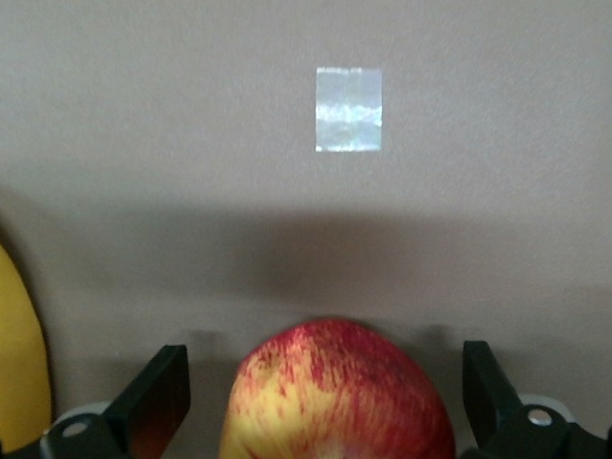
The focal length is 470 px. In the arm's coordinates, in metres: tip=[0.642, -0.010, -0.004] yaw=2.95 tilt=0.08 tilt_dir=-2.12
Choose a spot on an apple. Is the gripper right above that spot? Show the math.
Apple: at (336, 394)
Going straight down, the gripper lands at: (328, 354)
Offset right in the picture ≈ 0.003 m
Offset up in the picture ≈ 0.009 m, after correcting for the viewing angle (in raw pixels, the point is below the landing spot)
Picture right, in the arm's axes = (cos(yaw), sin(yaw)) = (cos(2.95), sin(2.95)) = (-0.982, 0.190)
Picture up, in the arm's axes = (-sin(yaw), cos(yaw)) = (-0.190, -0.982)
Move = offset right × picture right + offset up × picture up = 0.003 × (-0.982, 0.190) + 0.009 × (-0.190, -0.982) = (-0.005, -0.008) m
Target = tip + move = (0.642, -0.010) + (-0.005, -0.008) = (0.637, -0.018) m
Length of the move = √((-0.005)² + (-0.008)²) = 0.009 m
Lined up (within 0.02 m)? 0.009 < 0.02, so yes
